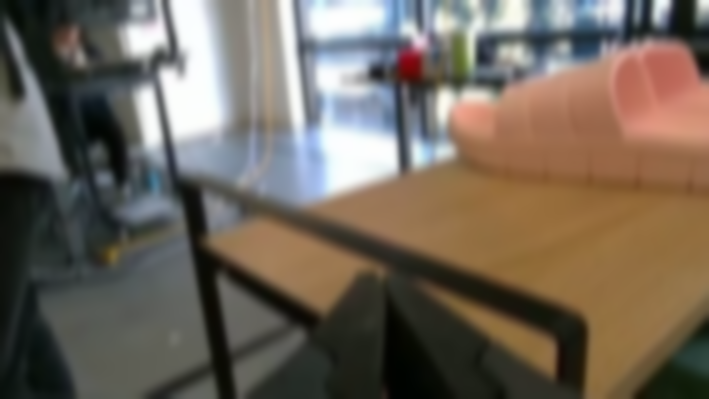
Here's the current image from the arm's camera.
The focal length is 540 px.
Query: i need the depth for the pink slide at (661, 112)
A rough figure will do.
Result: It's roughly 33 centimeters from the lens.
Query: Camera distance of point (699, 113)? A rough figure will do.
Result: 32 centimeters.
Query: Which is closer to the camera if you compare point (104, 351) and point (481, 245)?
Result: Point (481, 245) is the nearer one.
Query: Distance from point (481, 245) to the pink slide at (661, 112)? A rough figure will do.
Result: My estimate is 18 centimeters.
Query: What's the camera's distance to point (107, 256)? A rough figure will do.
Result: 248 centimeters.
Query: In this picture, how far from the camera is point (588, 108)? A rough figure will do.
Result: 29 centimeters from the camera.
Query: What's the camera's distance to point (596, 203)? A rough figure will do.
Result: Close to 27 centimeters.
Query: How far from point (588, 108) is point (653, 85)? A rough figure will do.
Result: Best guess: 10 centimeters.
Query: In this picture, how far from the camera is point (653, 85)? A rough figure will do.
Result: The camera is 36 centimeters from point (653, 85).
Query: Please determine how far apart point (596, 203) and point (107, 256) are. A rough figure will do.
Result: Close to 257 centimeters.
